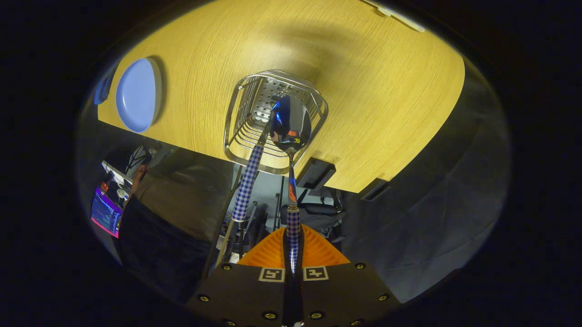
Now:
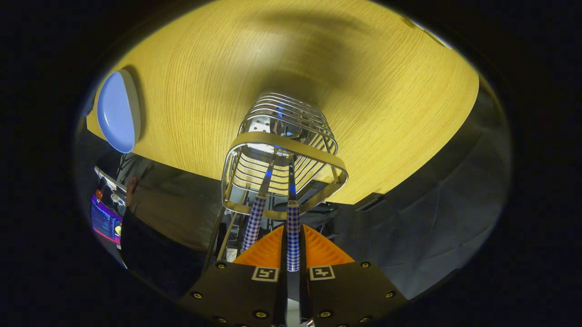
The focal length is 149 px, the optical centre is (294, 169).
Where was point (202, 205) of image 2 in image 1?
[208, 194]
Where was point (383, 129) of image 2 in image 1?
[373, 104]
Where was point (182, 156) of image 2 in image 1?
[194, 136]
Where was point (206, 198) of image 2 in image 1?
[215, 190]
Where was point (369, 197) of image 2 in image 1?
[374, 183]
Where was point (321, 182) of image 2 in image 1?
[323, 163]
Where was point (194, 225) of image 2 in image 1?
[197, 211]
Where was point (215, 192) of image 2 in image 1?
[224, 184]
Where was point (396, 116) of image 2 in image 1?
[383, 92]
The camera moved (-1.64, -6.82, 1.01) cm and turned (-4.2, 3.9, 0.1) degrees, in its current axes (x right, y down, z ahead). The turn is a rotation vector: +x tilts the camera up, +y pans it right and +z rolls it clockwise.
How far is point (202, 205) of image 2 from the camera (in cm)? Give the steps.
In image 1: (208, 194)
Lens distortion: too large to triangulate
Depth ≈ 39.8 cm
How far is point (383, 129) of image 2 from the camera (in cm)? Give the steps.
In image 1: (373, 104)
Lens distortion: too large to triangulate
Depth ≈ 18.4 cm
